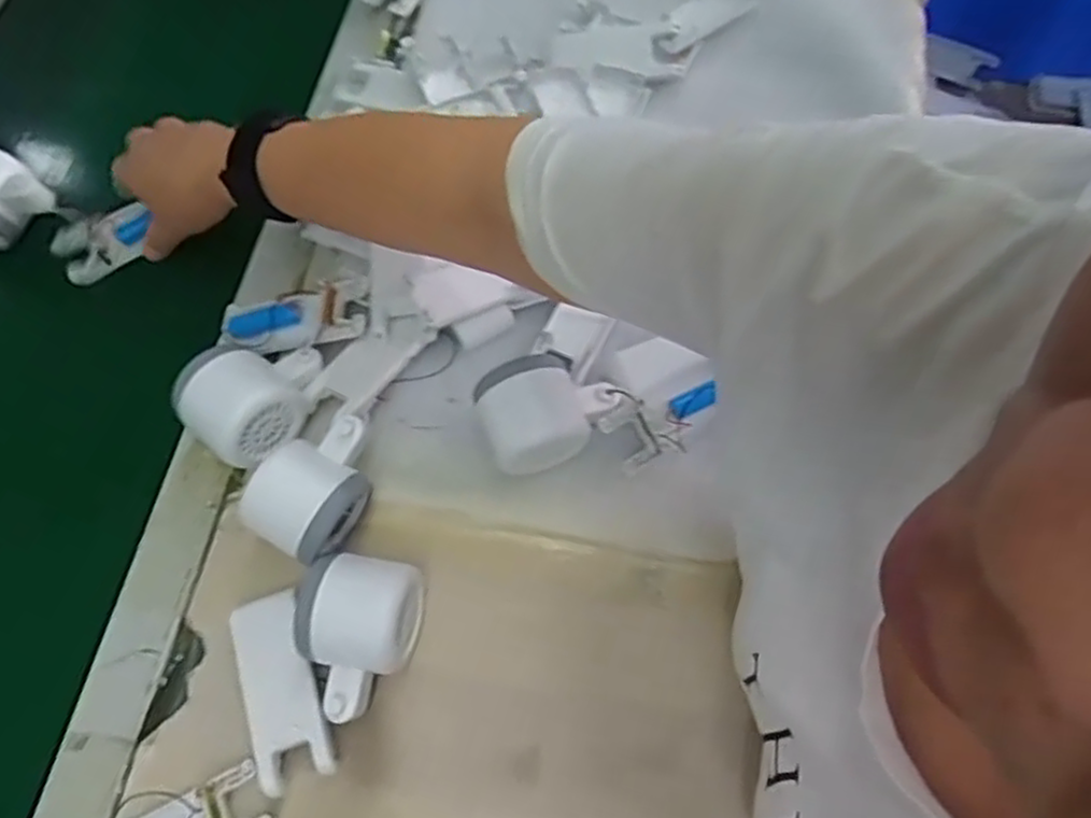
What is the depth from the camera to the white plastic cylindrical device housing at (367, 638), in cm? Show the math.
Edges: (344, 552), (344, 723)
Real size across the line of sight: about 9.5 cm
Size in the image = 723 - 552 = 171 px
Focal length: about 760 px
Depth = focal length * real size / size in the image = 760 * 9.5 / 171 = 42.2 cm
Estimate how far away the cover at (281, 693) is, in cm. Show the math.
Edges: (241, 606), (280, 795)
Real size across the line of sight: about 10.8 cm
Size in the image = sqrt((280 - 241)^2 + (795 - 606)^2) = 193 px
Depth = focal length * real size / size in the image = 760 * 10.8 / 193 = 42.5 cm
